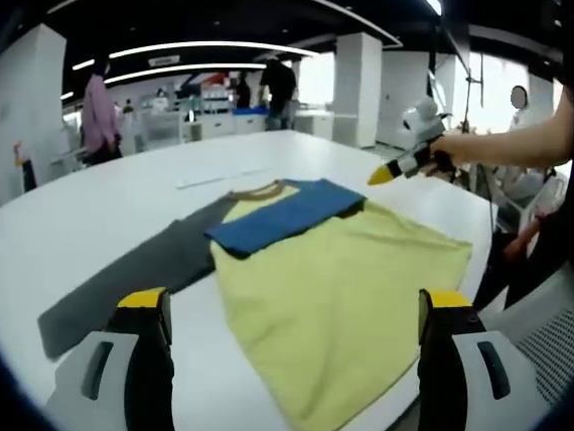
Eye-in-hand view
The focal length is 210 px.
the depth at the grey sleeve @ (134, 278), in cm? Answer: 22 cm
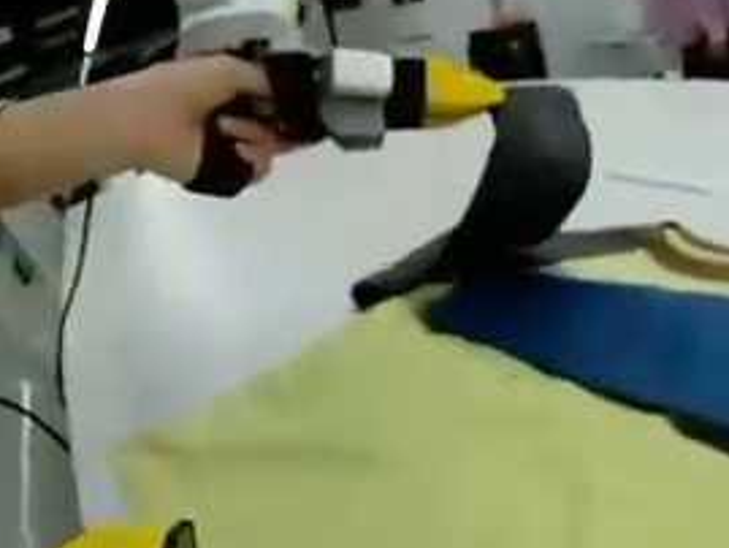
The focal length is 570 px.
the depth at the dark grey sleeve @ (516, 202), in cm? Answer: 32 cm
